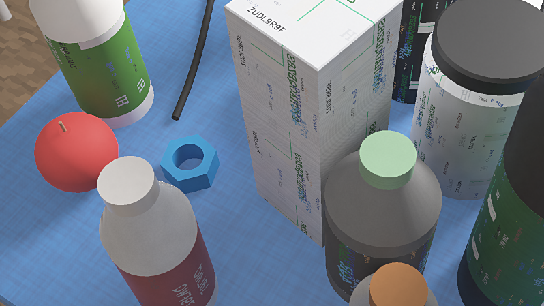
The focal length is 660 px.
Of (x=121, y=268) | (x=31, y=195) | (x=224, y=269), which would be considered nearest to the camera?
(x=121, y=268)

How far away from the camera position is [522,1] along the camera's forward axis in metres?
0.41

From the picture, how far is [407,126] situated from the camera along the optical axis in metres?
0.53

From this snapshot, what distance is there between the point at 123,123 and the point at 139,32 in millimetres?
109

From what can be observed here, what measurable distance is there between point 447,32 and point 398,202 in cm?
11.6

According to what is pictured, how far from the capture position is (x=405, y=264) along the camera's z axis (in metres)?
0.35

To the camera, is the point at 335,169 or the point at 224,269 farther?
the point at 224,269

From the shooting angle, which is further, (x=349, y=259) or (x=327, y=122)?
(x=349, y=259)

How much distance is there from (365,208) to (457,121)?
0.10 meters

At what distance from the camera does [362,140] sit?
1.350 feet

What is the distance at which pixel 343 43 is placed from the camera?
324mm

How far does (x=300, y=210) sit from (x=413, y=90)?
144 mm

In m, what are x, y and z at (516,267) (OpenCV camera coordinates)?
(0.133, 0.062, 0.359)

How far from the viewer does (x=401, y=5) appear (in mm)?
341

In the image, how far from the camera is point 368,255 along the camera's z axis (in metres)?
0.38

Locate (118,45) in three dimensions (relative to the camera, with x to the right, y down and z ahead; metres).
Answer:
(-0.113, -0.080, 0.489)

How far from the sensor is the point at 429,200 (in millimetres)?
370
